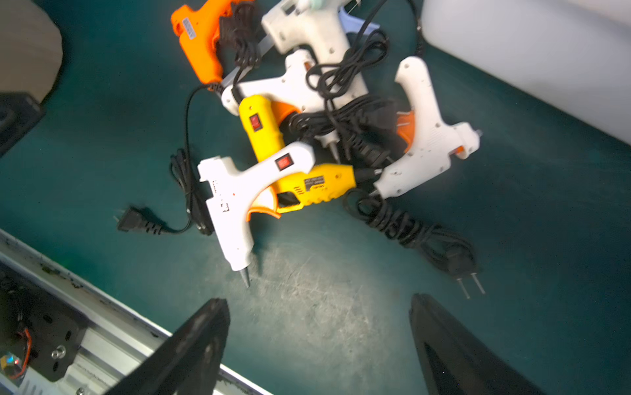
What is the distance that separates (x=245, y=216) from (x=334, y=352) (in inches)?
6.24

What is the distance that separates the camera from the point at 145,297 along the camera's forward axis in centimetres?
26.0

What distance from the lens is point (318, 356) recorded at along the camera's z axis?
0.753 feet

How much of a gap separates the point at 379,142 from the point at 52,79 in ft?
1.418

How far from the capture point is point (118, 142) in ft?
0.931

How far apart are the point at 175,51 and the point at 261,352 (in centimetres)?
35.6

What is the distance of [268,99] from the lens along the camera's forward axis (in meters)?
0.243

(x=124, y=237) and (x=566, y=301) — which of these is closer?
(x=566, y=301)

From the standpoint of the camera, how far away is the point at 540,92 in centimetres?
19.2

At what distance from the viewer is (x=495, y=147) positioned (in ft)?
0.746

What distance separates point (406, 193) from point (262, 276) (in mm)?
178

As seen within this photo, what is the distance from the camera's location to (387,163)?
22.7cm

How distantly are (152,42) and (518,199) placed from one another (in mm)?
465

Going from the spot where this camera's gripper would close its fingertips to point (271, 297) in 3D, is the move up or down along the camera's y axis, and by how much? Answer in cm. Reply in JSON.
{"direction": "down", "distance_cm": 5.8}

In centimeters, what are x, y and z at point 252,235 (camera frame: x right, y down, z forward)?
(-7.0, 4.8, 25.1)

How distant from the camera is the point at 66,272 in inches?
10.87

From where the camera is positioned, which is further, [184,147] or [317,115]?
[184,147]

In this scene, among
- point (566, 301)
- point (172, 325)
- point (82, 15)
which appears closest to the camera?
point (566, 301)

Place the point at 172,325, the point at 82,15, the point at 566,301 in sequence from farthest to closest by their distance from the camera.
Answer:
the point at 82,15, the point at 172,325, the point at 566,301

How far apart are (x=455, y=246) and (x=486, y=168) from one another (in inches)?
3.27

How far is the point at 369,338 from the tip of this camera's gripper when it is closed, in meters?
0.166

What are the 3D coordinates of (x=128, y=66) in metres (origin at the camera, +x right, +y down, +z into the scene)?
(-0.248, -0.153, 0.293)

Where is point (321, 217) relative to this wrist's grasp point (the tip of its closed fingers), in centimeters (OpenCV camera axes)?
(0.2, -2.3, 14.9)

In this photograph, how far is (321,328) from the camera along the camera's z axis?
232 mm

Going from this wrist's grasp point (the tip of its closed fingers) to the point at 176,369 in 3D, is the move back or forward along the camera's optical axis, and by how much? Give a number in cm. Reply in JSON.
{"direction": "back", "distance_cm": 3.1}

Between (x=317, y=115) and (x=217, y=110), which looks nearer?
(x=317, y=115)

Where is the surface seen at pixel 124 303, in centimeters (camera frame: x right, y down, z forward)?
(-22.6, 12.6, 26.3)
